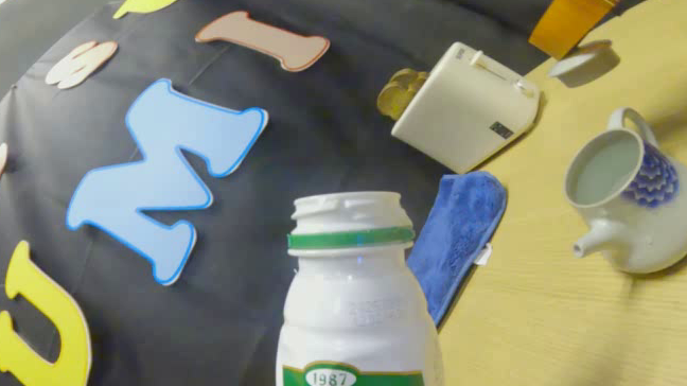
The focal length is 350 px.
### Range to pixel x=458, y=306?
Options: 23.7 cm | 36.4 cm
36.4 cm

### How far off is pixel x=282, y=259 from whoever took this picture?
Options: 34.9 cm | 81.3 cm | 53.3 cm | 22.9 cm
53.3 cm

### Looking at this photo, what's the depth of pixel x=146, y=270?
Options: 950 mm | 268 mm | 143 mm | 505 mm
505 mm

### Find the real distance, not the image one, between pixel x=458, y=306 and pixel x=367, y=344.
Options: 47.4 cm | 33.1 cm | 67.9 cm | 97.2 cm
33.1 cm

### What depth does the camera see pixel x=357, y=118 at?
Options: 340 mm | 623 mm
623 mm

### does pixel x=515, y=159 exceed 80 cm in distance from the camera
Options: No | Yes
No

